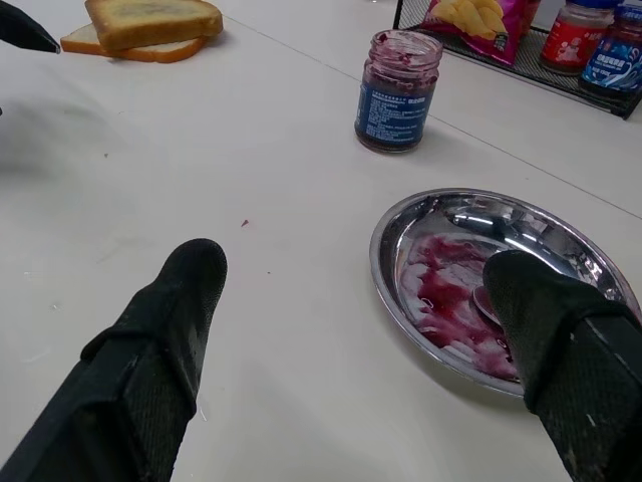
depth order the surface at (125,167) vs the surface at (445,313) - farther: The surface at (125,167)
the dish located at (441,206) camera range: 26 centimeters
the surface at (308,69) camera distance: 44 centimeters
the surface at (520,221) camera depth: 26 centimeters
